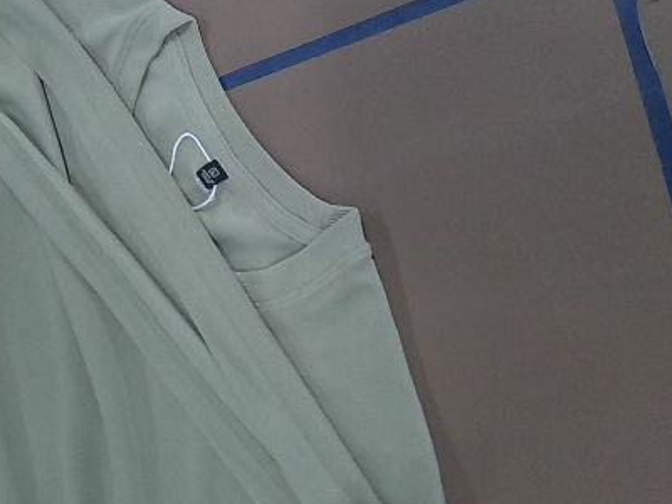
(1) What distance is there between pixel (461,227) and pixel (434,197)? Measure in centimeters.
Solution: 2.1cm
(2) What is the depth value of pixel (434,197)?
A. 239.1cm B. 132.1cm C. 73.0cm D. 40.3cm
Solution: D. 40.3cm
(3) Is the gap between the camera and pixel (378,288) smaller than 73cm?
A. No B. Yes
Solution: B. Yes
